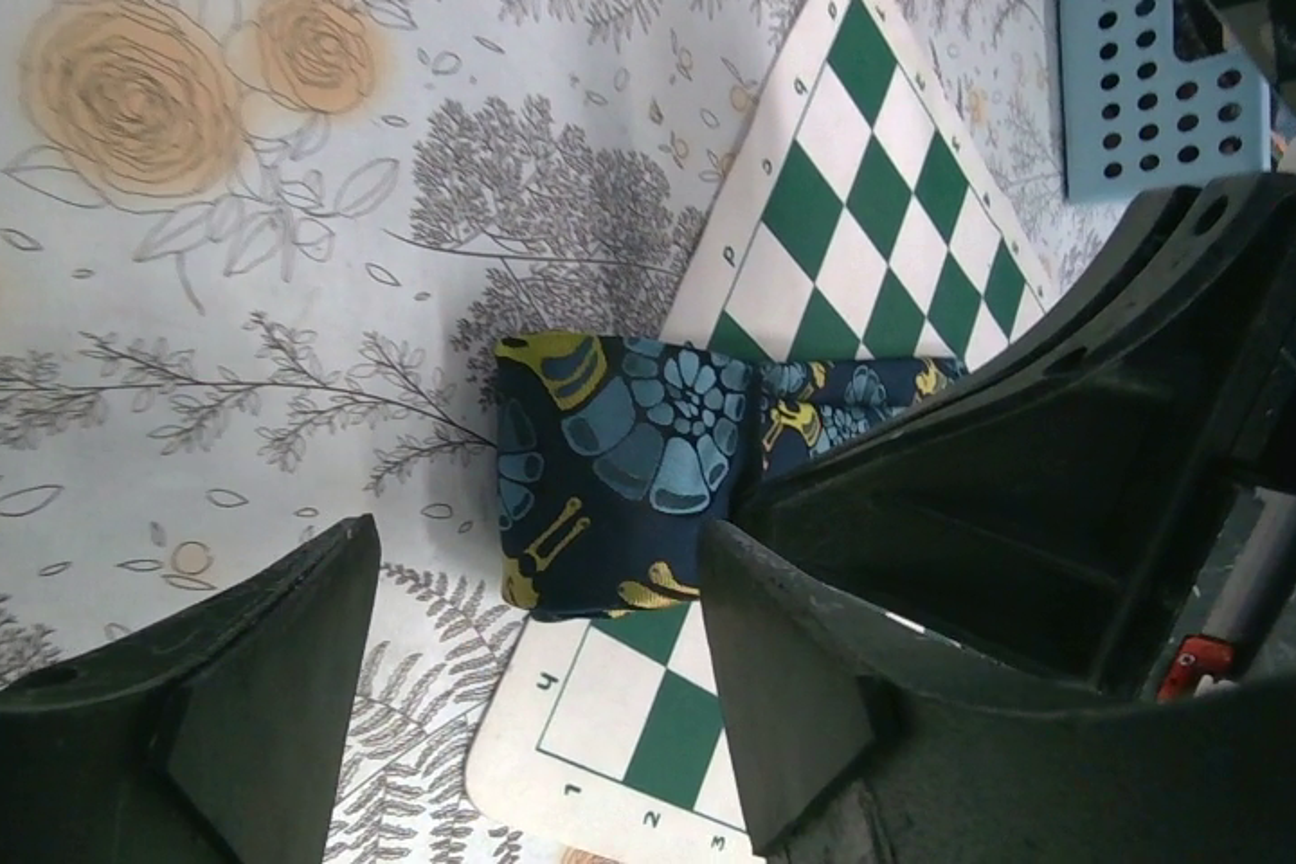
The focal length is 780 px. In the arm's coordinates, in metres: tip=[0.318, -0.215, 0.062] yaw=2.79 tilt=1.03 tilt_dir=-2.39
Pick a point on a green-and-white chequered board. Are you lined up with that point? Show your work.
Green-and-white chequered board: at (863, 260)
Spot straight below the gripper: (408, 516)
Offset right in the picture ≈ 0.195 m
Offset up in the picture ≈ 0.091 m
Picture right, in the arm's axes = (cos(yaw), sin(yaw)) = (cos(2.79), sin(2.79)) = (-0.939, 0.344)
Picture up, in the arm's axes = (-sin(yaw), cos(yaw)) = (-0.344, -0.939)
Move = offset right × picture right + offset up × picture up = 0.195 × (-0.939, 0.344) + 0.091 × (-0.344, -0.939) = (-0.214, -0.018) m
Target = tip + move = (0.318, -0.215) + (-0.214, -0.018) = (0.104, -0.233) m
Distance to move = √((-0.214)² + (-0.018)²) = 0.215 m
Lined up (within 0.02 m)? 0.215 ≥ 0.02, so no
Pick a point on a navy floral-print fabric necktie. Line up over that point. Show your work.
Navy floral-print fabric necktie: at (650, 423)
Spot straight below the gripper: (408, 516)
Offset right in the picture ≈ 0.036 m
Offset up in the picture ≈ 0.023 m
Picture right, in the arm's axes = (cos(yaw), sin(yaw)) = (cos(2.79), sin(2.79)) = (-0.939, 0.344)
Picture up, in the arm's axes = (-sin(yaw), cos(yaw)) = (-0.344, -0.939)
Move = offset right × picture right + offset up × picture up = 0.036 × (-0.939, 0.344) + 0.023 × (-0.344, -0.939) = (-0.042, -0.009) m
Target = tip + move = (0.318, -0.215) + (-0.042, -0.009) = (0.276, -0.224) m
Distance to move = √((-0.042)² + (-0.009)²) = 0.043 m
Lined up before moving (within 0.02 m)? 0.043 ≥ 0.02, so no
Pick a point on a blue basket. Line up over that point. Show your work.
Blue basket: at (1163, 116)
Spot straight below the gripper: (408, 516)
Offset right in the picture ≈ 0.382 m
Offset up in the picture ≈ 0.179 m
Picture right, in the arm's axes = (cos(yaw), sin(yaw)) = (cos(2.79), sin(2.79)) = (-0.939, 0.344)
Picture up, in the arm's axes = (-sin(yaw), cos(yaw)) = (-0.344, -0.939)
Move = offset right × picture right + offset up × picture up = 0.382 × (-0.939, 0.344) + 0.179 × (-0.344, -0.939) = (-0.420, -0.037) m
Target = tip + move = (0.318, -0.215) + (-0.420, -0.037) = (-0.102, -0.252) m
Distance to move = √((-0.420)² + (-0.037)²) = 0.422 m
Lined up before moving (within 0.02 m)? 0.422 ≥ 0.02, so no
